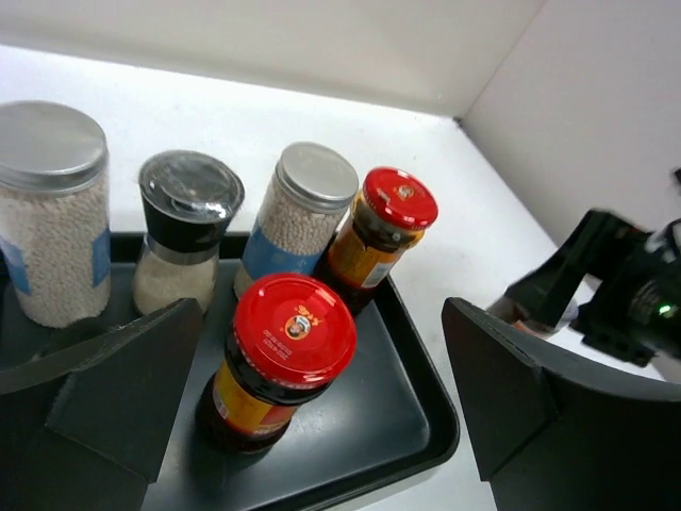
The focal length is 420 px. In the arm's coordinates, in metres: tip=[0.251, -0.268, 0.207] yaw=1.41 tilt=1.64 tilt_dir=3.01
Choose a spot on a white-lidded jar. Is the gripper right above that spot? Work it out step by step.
White-lidded jar: at (53, 148)
Where the gripper would land: (212, 468)
Offset right in the image ≈ -0.128 m
Offset up in the image ≈ 0.093 m
Image right, in the arm's axes = (cos(yaw), sin(yaw)) = (cos(1.41), sin(1.41)) = (0.160, 0.987)
Image up, in the arm's axes = (-sin(yaw), cos(yaw)) = (-0.987, 0.160)
Move = offset right × image right + offset up × image up = -0.128 × (0.160, 0.987) + 0.093 × (-0.987, 0.160) = (-0.112, -0.111) m
Target = tip + move = (0.251, -0.268) + (-0.112, -0.111) = (0.139, -0.379) m
Length of the move = √((-0.112)² + (-0.111)²) = 0.158 m
Lined up (within 0.02 m)? 0.158 ≥ 0.02, so no
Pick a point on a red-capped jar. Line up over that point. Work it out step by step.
Red-capped jar: at (292, 340)
Where the gripper would land: (212, 468)
Offset right in the image ≈ 0.009 m
Offset up in the image ≈ 0.025 m
Image right, in the arm's axes = (cos(yaw), sin(yaw)) = (cos(1.41), sin(1.41)) = (0.160, 0.987)
Image up, in the arm's axes = (-sin(yaw), cos(yaw)) = (-0.987, 0.160)
Move = offset right × image right + offset up × image up = 0.009 × (0.160, 0.987) + 0.025 × (-0.987, 0.160) = (-0.023, 0.013) m
Target = tip + move = (0.251, -0.268) + (-0.023, 0.013) = (0.228, -0.255) m
Length of the move = √((-0.023)² + 0.013²) = 0.026 m
Lined up already (within 0.02 m)? 0.026 ≥ 0.02, so no
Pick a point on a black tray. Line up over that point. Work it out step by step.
Black tray: at (384, 425)
Where the gripper would land: (212, 468)
Offset right in the image ≈ 0.135 m
Offset up in the image ≈ 0.050 m
Image right, in the arm's axes = (cos(yaw), sin(yaw)) = (cos(1.41), sin(1.41)) = (0.160, 0.987)
Image up, in the arm's axes = (-sin(yaw), cos(yaw)) = (-0.987, 0.160)
Move = offset right × image right + offset up × image up = 0.135 × (0.160, 0.987) + 0.050 × (-0.987, 0.160) = (-0.028, 0.141) m
Target = tip + move = (0.251, -0.268) + (-0.028, 0.141) = (0.223, -0.127) m
Length of the move = √((-0.028)² + 0.141²) = 0.144 m
Lined up already (within 0.02 m)? 0.144 ≥ 0.02, so no
